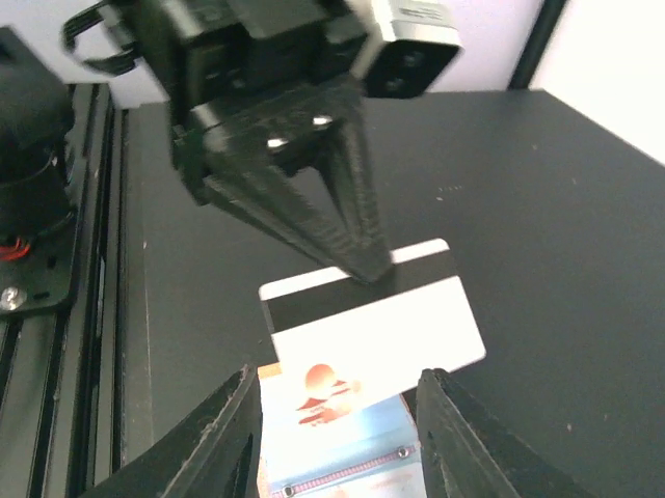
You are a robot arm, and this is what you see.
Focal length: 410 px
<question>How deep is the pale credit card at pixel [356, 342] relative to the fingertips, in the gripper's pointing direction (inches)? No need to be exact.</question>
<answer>The pale credit card at pixel [356, 342] is 2 inches ahead.</answer>
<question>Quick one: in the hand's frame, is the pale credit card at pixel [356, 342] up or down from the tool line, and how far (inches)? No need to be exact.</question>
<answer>The up/down offset of the pale credit card at pixel [356, 342] from the tool axis, in the gripper's own frame, is 1 inch down.</answer>
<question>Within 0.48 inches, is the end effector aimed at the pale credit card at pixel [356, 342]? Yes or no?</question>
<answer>No.</answer>
